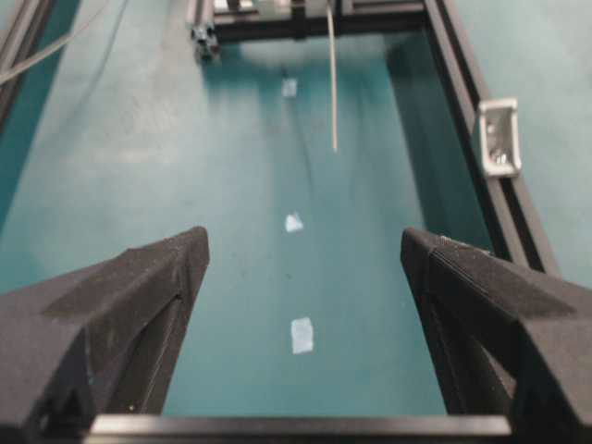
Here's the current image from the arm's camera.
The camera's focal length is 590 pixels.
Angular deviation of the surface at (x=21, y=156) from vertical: 90 degrees
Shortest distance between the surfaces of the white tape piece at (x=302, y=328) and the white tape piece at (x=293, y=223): 56 millimeters
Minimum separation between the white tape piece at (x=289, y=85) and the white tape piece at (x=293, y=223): 106 millimeters
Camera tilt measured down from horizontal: 51 degrees
